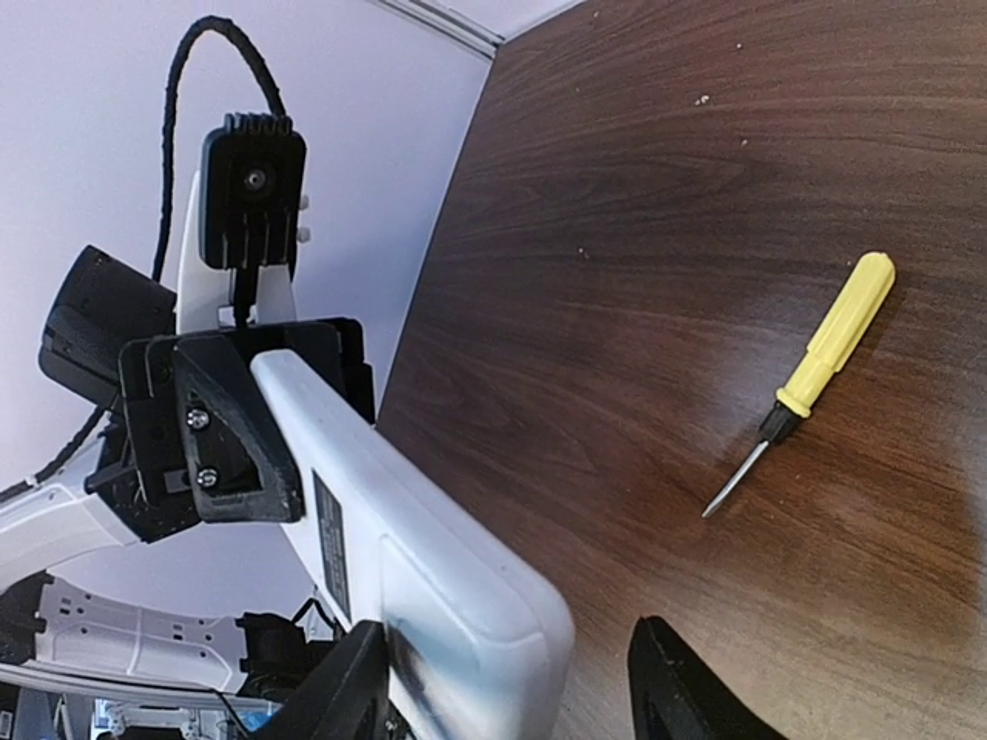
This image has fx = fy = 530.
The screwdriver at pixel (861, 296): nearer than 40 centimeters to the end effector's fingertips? Yep
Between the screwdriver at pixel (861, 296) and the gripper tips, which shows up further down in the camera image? The gripper tips are further down in the camera image.
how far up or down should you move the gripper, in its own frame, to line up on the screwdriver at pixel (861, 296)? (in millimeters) It's 39 millimeters up.
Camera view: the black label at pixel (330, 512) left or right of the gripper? I'd say left.
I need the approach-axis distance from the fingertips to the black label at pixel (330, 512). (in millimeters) Around 22 millimeters to go.
